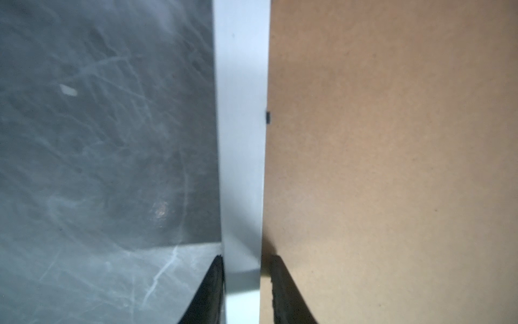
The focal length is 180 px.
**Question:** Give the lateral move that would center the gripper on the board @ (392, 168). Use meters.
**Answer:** 0.071m right

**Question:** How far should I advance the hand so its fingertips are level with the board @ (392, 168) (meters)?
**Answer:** approx. 0.015m

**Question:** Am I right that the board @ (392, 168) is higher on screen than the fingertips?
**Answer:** yes

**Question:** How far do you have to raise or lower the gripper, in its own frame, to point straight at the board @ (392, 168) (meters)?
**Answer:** 0.047m up

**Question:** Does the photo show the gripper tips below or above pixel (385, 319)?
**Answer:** above

